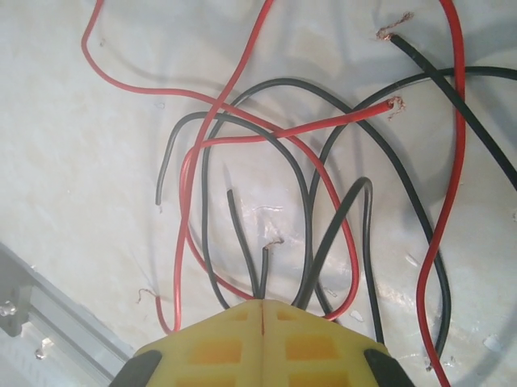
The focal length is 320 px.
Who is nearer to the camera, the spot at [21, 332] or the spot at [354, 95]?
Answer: the spot at [354, 95]
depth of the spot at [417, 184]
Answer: 5.2 in
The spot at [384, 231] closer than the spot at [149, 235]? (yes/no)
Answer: yes
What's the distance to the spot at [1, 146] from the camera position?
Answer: 10.1 in
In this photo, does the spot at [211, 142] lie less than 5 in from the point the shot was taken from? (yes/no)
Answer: no
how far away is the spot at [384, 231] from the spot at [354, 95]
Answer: 2.4 in
